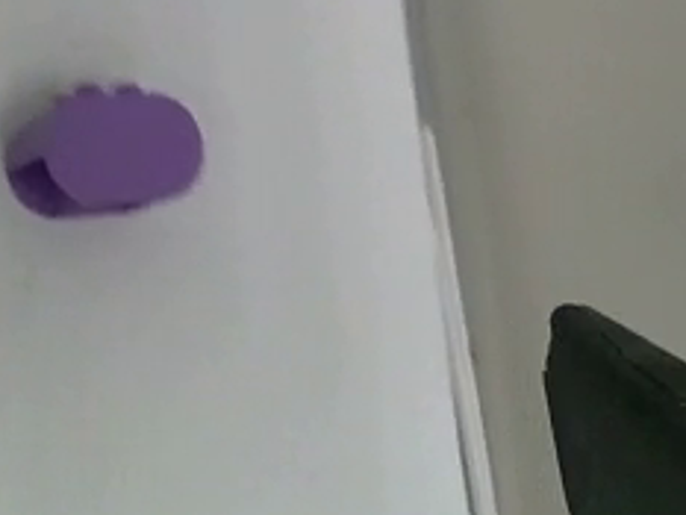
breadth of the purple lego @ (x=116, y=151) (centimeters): 4.2
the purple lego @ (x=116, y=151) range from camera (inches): 15.6
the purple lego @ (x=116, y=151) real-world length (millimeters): 67
